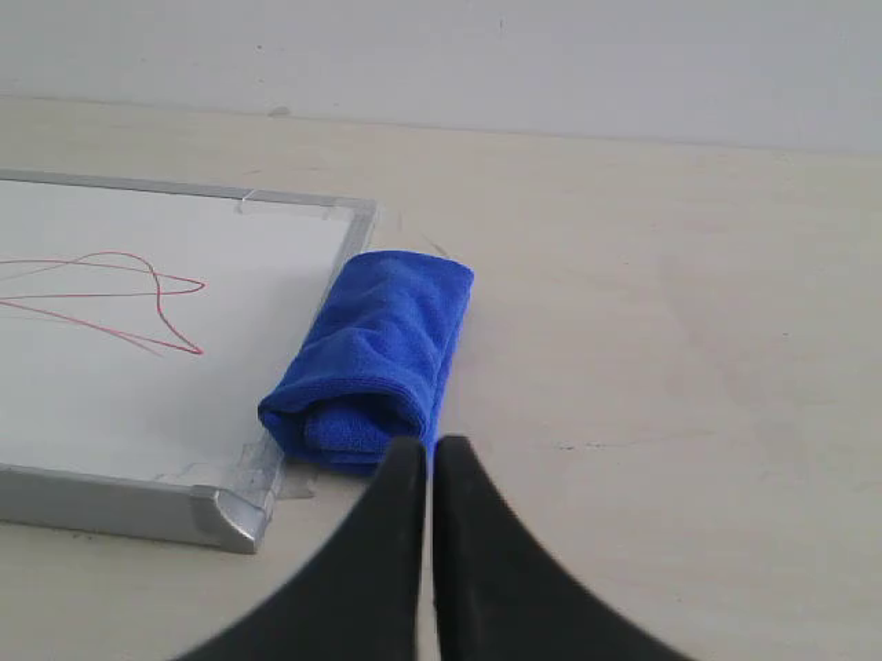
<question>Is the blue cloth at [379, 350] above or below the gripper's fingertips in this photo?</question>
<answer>Above</answer>
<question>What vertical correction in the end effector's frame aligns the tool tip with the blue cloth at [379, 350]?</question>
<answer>6.5 centimetres down</answer>
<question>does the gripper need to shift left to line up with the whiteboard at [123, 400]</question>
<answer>Yes</answer>
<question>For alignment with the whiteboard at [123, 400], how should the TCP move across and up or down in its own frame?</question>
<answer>16.6 centimetres left; 10.1 centimetres down</answer>
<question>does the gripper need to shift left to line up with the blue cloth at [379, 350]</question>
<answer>Yes</answer>
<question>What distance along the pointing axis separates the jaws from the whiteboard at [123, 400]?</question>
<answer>22.3 centimetres</answer>
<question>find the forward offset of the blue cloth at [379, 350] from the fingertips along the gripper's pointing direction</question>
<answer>20.5 centimetres</answer>
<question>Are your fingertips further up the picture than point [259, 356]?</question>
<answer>No</answer>
